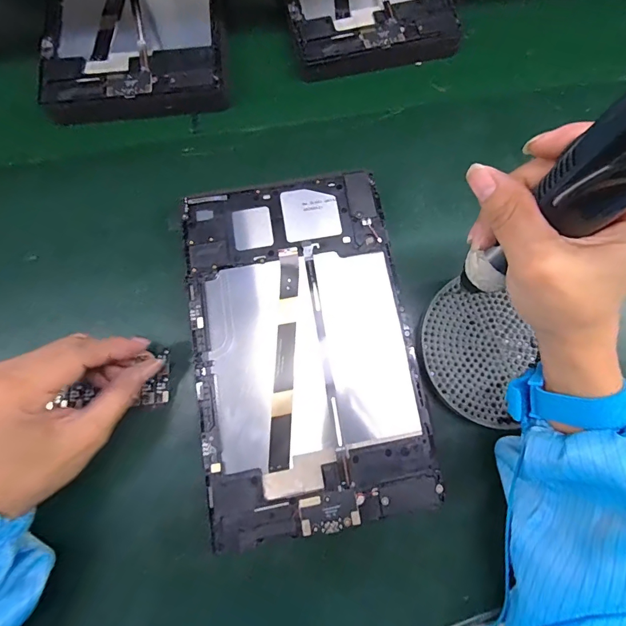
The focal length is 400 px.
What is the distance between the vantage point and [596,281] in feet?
0.56

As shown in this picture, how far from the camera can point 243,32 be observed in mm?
368

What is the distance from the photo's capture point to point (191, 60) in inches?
12.93

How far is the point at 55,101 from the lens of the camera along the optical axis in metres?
0.32

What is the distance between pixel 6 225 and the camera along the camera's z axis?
48.9cm

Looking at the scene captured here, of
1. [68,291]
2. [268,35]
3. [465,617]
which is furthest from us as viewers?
[68,291]

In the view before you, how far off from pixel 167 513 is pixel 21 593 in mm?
80

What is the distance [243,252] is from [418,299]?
0.14 metres

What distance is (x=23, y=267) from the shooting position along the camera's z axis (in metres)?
0.53

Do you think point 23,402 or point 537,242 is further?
point 23,402

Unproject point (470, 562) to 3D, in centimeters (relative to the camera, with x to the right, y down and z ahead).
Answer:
(10.9, 16.7, 27.9)

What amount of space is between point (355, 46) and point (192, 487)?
373 millimetres

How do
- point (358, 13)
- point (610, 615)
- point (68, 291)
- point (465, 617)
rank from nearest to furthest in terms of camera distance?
1. point (610, 615)
2. point (465, 617)
3. point (358, 13)
4. point (68, 291)

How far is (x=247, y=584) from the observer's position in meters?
0.28

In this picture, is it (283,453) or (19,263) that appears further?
(19,263)

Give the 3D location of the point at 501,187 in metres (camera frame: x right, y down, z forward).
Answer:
(0.090, -0.060, 0.177)

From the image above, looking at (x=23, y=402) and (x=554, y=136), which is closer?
(x=554, y=136)

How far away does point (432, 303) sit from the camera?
29.9 cm

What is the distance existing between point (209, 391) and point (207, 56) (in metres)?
0.27

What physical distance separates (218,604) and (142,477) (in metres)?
0.10

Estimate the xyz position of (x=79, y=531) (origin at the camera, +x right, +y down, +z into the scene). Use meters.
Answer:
(-0.152, 0.143, 0.297)

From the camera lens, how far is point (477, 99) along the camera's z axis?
328mm

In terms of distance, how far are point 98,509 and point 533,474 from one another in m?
0.28
